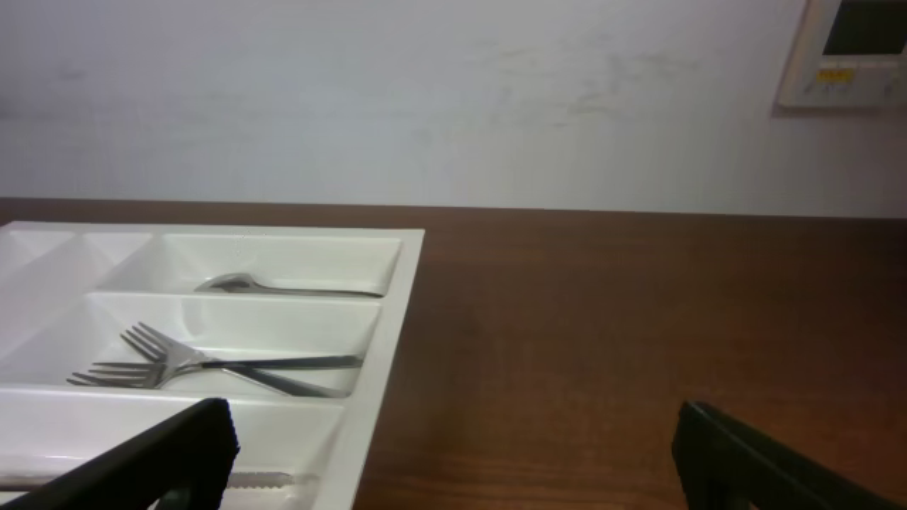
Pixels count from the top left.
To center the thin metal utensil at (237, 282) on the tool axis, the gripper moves 20.7 cm left and 13.9 cm down.
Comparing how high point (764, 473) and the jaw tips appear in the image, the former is lower.
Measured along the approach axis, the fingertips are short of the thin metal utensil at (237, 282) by 31.8 cm.
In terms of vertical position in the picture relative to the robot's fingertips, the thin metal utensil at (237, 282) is further up.
